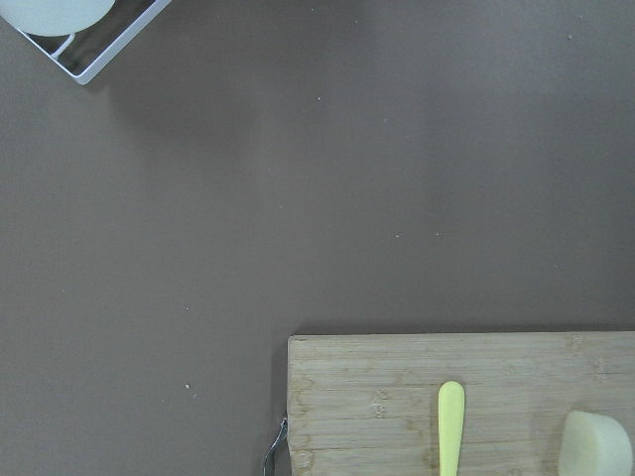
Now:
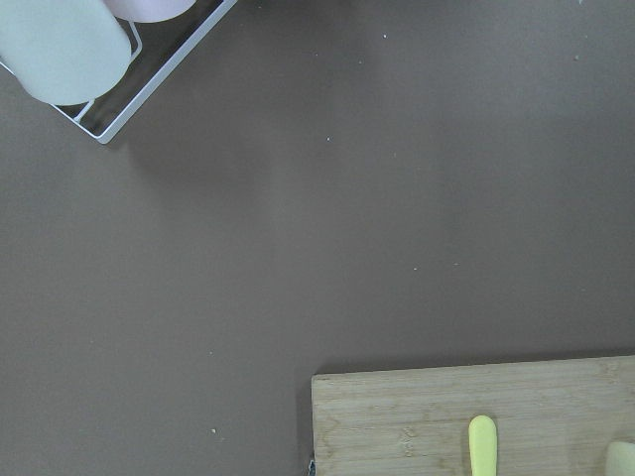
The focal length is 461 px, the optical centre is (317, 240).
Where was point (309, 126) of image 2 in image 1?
[300, 83]
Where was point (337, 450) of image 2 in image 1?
[310, 409]
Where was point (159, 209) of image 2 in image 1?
[139, 158]
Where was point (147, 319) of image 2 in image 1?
[122, 271]
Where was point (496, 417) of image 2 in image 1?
[465, 384]
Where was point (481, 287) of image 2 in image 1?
[460, 258]
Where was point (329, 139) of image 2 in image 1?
[320, 98]
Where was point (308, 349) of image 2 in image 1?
[286, 310]
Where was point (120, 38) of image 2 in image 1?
out of view
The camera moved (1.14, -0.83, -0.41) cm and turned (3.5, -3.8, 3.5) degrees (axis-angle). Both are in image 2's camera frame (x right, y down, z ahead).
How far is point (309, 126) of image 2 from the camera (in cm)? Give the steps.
Match in image 1: (300, 83)
Lens distortion: small
With the camera's turn undone = (300, 83) rotated by (-3.5, 3.8, -3.5) degrees = (322, 114)
Disparity in x = 322 - 309 = 13 px
Pixels from centre = 322 - 317 = 5 px
Depth = (focal length · move right - pixels from centre · move ahead) / disparity = (461 · 1.14 - 5 · (-0.41)) / 13 = (525.54 - (-2.05)) / 13 = 527.59 / 13 = 40.6 cm
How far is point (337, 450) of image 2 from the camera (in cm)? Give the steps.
Match in image 1: (310, 409)
Lens distortion: small
With the camera's turn undone = (310, 409) rotated by (-3.5, 3.8, -3.5) degrees = (352, 441)
Disparity in x = 352 - 337 = 15 px
Pixels from centre = 352 - 317 = 35 px
Depth = (focal length · move right - pixels from centre · move ahead) / disparity = (461 · 1.14 - 35 · (-0.41)) / 15 = (525.54 - (-14.35)) / 15 = 539.89 / 15 = 36.0 cm
